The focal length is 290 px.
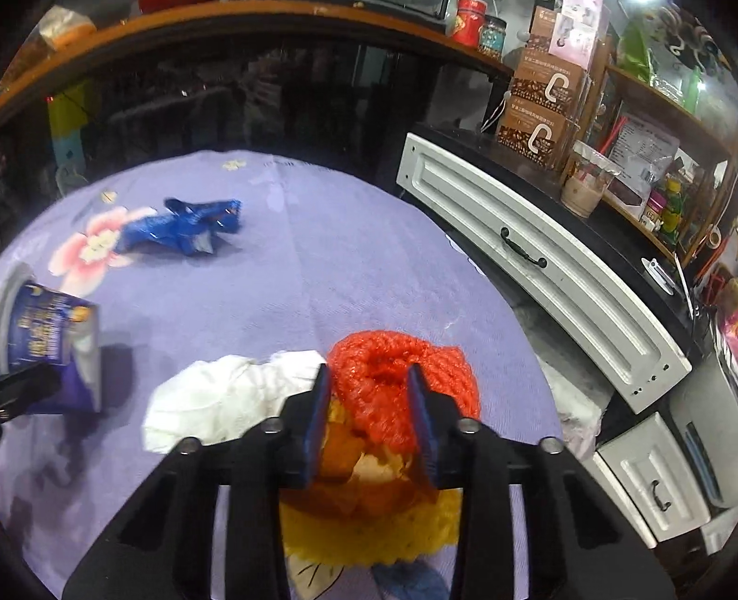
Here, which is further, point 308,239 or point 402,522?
point 308,239

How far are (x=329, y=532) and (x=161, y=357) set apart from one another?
0.475 feet

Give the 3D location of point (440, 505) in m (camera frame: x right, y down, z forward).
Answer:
(0.031, 0.090, 0.099)

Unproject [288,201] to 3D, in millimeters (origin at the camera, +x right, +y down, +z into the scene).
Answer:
(-87, -106, 291)

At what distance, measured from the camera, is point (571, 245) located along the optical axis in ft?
1.274

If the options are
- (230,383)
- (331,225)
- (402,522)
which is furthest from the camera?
(331,225)

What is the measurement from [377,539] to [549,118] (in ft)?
2.770

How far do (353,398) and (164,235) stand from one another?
202mm

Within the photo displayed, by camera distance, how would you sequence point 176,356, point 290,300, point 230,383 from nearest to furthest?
1. point 230,383
2. point 176,356
3. point 290,300

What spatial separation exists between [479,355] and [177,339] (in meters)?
0.210

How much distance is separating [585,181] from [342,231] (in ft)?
1.360

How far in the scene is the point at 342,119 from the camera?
46.13 inches

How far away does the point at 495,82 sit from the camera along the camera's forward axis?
2.137 feet

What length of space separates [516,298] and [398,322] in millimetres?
576

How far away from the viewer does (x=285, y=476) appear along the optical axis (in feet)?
0.214

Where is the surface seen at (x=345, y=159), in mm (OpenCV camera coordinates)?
(-116, -705, 1324)

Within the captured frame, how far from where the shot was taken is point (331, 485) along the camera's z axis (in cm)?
9.6

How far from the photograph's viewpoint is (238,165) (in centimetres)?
34.8

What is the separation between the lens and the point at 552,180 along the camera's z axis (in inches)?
19.95

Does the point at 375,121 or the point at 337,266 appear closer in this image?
the point at 337,266

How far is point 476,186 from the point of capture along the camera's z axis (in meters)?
0.527

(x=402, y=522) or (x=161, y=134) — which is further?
(x=161, y=134)

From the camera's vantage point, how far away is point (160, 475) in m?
0.050
